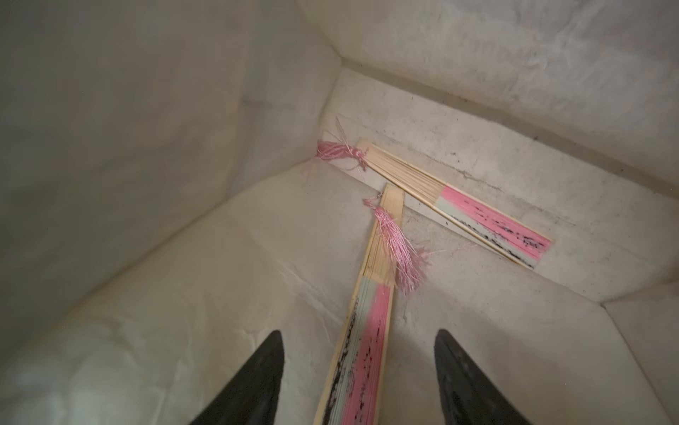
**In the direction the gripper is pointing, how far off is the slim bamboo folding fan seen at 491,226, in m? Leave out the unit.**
0.141

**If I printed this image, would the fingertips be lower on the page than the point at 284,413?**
no

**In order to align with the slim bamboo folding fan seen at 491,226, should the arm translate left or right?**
right

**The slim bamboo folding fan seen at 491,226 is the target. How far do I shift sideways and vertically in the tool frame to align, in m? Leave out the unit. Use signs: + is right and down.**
(0.137, 0.031)

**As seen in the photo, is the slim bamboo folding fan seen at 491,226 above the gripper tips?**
yes

